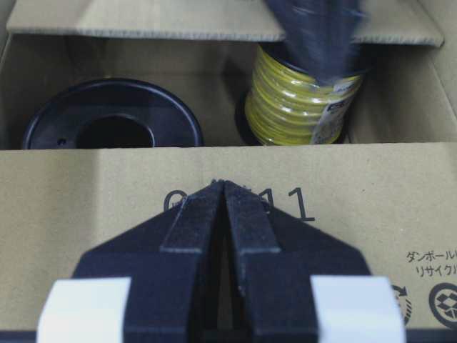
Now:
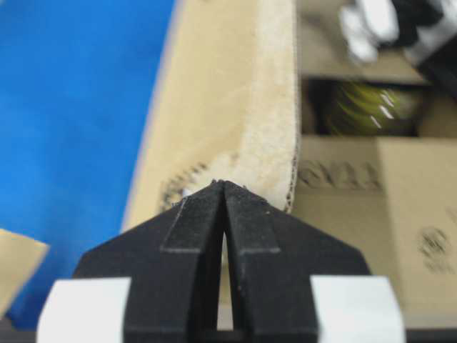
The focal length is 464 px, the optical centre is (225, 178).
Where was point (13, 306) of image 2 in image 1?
out of view
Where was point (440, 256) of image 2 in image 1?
hidden
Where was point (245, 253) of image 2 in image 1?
on the gripper
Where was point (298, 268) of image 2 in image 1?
on the gripper
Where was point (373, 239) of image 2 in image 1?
hidden
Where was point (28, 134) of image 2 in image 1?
out of view
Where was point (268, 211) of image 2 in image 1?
on the gripper
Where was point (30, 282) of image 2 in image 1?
out of view
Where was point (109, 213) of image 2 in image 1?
out of view
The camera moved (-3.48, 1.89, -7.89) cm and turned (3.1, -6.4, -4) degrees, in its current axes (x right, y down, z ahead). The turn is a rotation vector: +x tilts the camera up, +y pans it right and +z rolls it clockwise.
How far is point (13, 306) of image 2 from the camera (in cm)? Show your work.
In image 1: out of view, so can't triangulate
Depth: about 31.6 cm
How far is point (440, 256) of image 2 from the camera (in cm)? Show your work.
In image 1: hidden, so can't triangulate
Depth: about 21.4 cm
